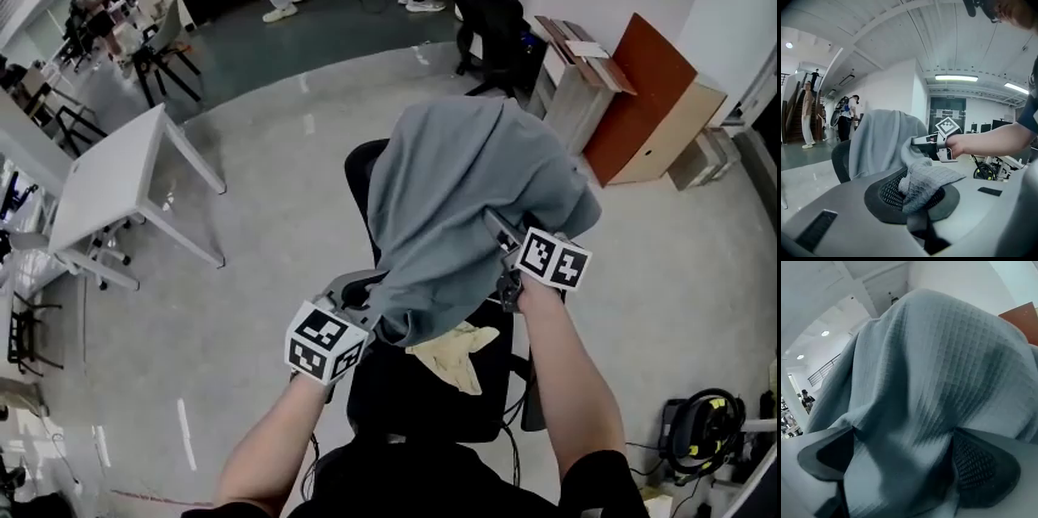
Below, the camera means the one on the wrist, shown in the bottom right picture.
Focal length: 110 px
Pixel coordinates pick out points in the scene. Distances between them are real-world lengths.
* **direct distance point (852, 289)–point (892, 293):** 1.53 metres
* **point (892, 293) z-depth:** 2.36 metres
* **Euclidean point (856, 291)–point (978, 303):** 2.07 metres
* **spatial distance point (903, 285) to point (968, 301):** 2.22 metres
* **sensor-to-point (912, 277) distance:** 1.70 metres
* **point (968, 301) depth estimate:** 1.09 metres
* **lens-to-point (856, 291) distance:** 1.38 metres
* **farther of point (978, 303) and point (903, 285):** Point (903, 285)
